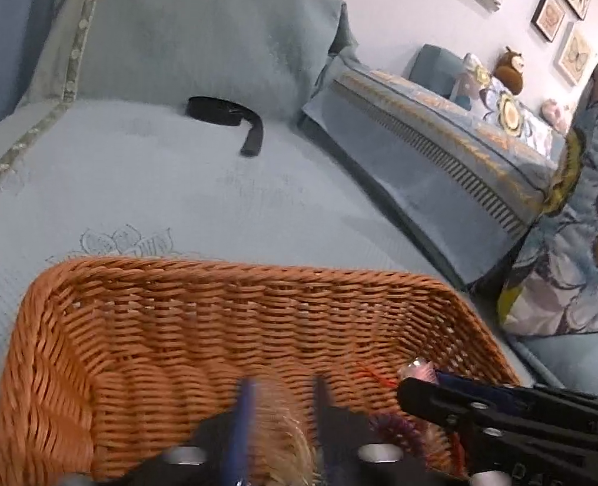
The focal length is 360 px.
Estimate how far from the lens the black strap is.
31.8 inches.

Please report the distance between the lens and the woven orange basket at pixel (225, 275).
7.8 inches.

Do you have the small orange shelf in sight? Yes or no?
No.

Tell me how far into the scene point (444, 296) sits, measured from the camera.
10.3 inches.

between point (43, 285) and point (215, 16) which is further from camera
Point (215, 16).

